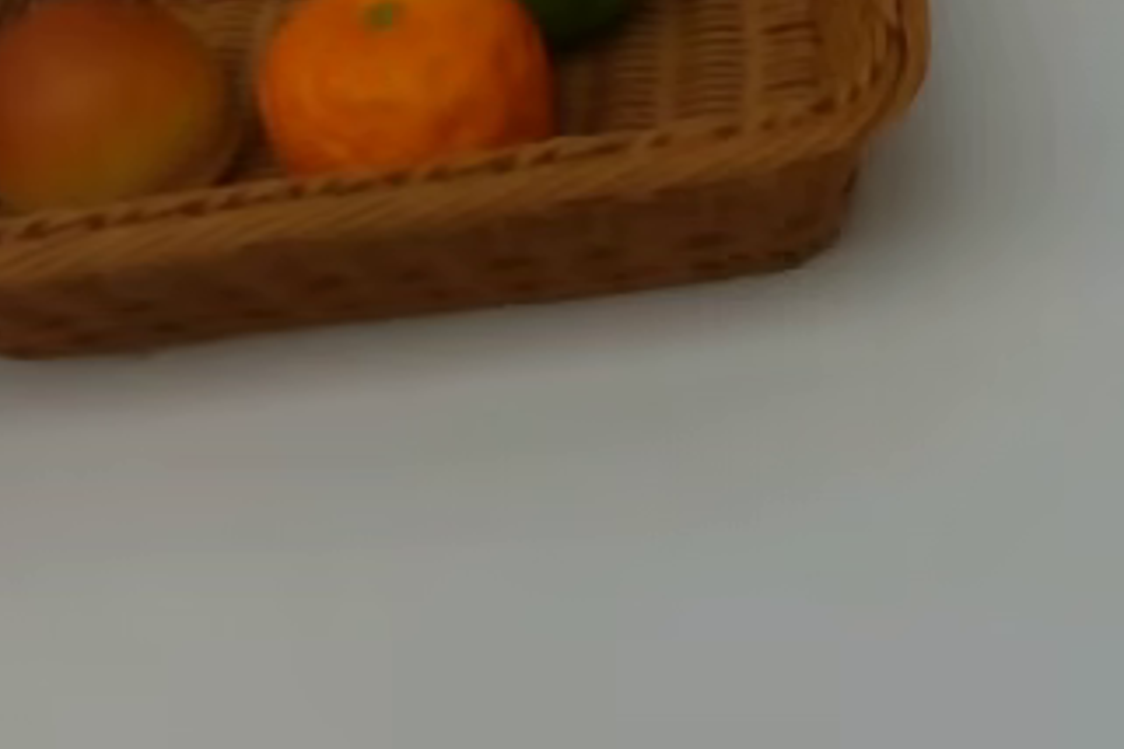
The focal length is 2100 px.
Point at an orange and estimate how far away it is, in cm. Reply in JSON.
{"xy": [407, 64], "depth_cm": 52.0}
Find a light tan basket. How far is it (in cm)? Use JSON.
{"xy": [705, 159], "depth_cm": 47.5}
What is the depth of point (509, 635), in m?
0.481
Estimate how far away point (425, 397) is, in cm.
53.7
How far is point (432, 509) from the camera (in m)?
0.511
